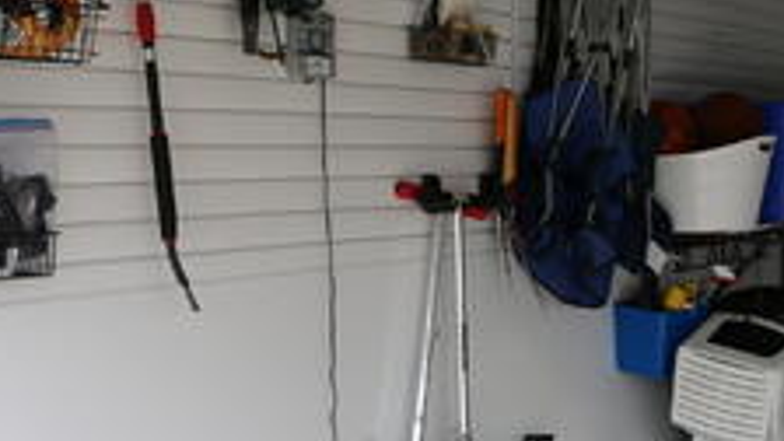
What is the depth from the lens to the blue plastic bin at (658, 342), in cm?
448.4
